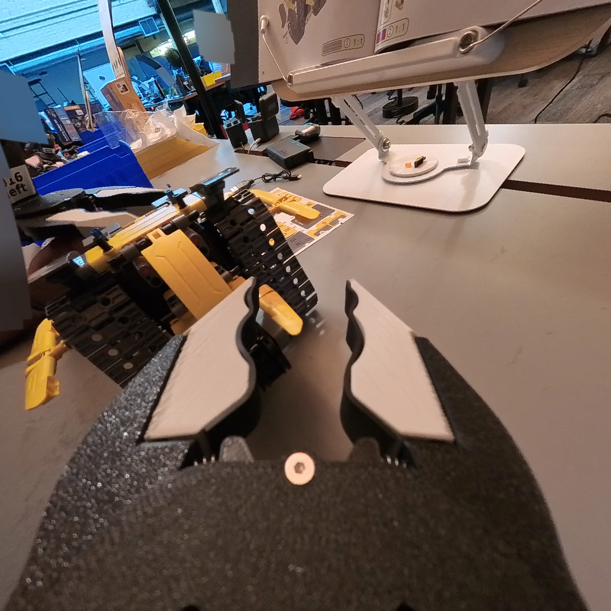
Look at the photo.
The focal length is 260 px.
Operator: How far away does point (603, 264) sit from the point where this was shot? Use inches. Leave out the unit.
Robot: 7.6
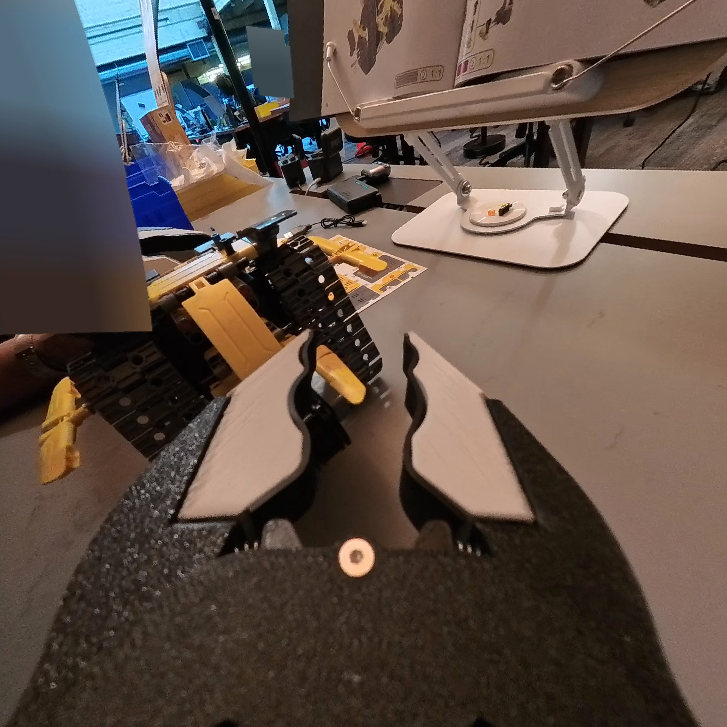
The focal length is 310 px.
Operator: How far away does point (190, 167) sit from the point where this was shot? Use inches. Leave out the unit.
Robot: 31.1
